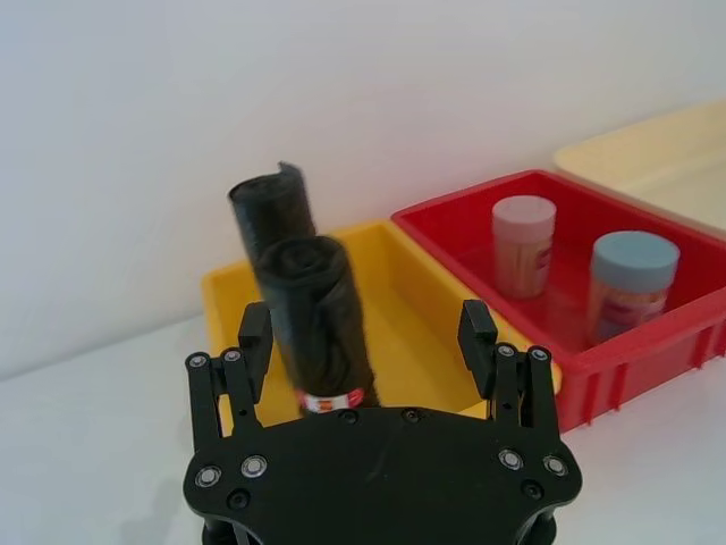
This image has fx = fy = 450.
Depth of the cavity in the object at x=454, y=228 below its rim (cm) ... 6.9 centimeters
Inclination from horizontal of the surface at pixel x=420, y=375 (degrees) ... 0°
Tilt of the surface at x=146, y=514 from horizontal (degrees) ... 0°
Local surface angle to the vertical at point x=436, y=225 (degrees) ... 6°
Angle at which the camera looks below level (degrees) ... 32°
